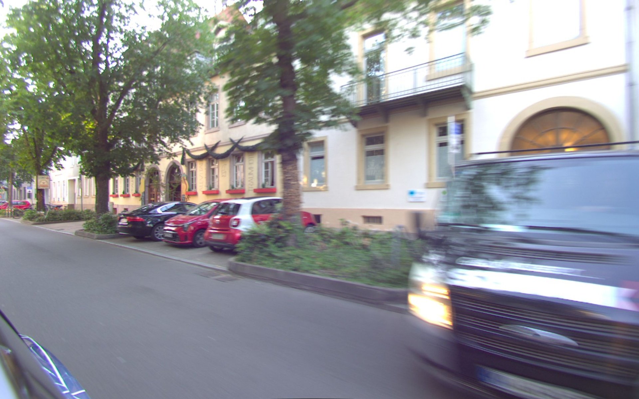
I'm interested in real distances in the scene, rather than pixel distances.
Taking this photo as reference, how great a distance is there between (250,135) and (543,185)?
1510cm

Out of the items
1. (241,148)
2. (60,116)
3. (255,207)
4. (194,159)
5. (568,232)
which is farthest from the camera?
(194,159)

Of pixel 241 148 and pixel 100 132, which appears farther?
pixel 241 148

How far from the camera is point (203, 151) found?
20.1 m

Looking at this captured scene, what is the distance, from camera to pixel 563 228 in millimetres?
2330

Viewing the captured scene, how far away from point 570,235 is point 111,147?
15.3 meters

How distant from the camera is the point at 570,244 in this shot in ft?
7.56

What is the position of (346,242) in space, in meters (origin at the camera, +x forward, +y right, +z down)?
(8.78, 0.85, 1.13)

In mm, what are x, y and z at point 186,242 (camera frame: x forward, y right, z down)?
(10142, -3906, 1320)

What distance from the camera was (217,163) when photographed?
19.1 metres

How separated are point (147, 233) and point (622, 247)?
12.2m

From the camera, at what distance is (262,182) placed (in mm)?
16853

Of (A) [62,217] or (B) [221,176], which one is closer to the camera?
(B) [221,176]

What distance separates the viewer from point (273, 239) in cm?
739

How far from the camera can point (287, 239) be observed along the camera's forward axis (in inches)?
285

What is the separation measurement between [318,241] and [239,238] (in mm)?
2140

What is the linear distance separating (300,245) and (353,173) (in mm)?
6465

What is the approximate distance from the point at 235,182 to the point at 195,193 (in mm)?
3648

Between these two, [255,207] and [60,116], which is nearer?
[255,207]

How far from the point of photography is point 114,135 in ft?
45.6

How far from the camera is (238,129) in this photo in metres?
17.9

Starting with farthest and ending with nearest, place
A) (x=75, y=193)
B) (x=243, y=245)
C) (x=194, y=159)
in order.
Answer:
(x=75, y=193), (x=194, y=159), (x=243, y=245)

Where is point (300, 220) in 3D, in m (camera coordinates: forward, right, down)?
(7.27, -0.30, 0.48)
